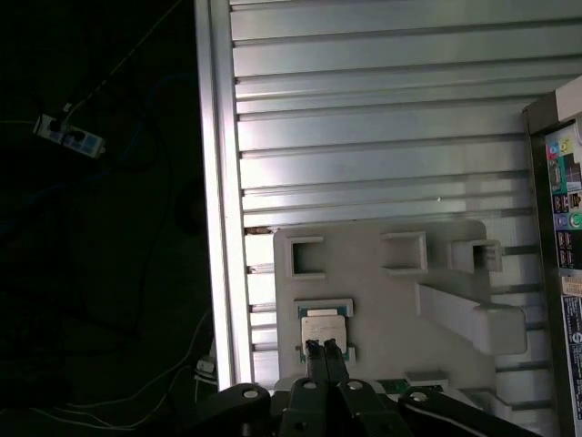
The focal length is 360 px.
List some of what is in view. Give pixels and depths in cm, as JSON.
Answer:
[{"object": "cpu", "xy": [326, 325], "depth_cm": 34.7}, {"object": "grey tray", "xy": [390, 296], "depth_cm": 36.1}]

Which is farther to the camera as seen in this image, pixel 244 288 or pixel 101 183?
pixel 101 183

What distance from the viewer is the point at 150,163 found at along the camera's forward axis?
1195 mm

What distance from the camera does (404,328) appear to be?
1.182 feet

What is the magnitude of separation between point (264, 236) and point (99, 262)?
40.11 inches

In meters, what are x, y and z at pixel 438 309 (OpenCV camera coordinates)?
(0.129, 0.072, 0.310)

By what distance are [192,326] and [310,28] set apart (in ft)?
3.355

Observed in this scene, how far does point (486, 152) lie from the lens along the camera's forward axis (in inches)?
14.65

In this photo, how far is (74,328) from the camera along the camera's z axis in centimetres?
118.1

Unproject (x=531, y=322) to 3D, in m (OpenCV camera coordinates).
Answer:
(0.248, 0.100, 0.365)

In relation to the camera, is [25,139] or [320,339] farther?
[25,139]

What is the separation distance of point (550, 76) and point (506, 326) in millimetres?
301

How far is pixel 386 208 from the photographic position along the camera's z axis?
371 mm

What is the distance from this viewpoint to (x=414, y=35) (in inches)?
14.89

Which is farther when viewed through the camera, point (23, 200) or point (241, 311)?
point (23, 200)

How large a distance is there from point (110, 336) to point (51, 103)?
2.649ft

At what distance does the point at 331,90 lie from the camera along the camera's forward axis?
14.86 inches

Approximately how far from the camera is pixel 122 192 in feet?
3.910
